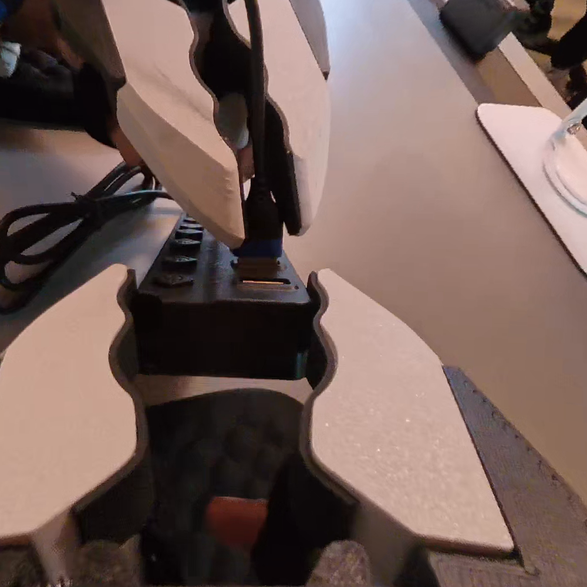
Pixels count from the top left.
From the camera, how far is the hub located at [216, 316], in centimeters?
It's 11 cm away.
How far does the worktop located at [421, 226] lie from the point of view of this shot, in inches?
Somewhere near 16 in.
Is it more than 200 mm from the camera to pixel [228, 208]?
No
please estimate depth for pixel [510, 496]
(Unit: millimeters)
Depth: 73 mm.
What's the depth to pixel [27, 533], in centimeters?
Pixel [27, 533] sits about 6 cm away.
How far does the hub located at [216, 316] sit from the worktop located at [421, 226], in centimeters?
Somewhere around 31 cm.
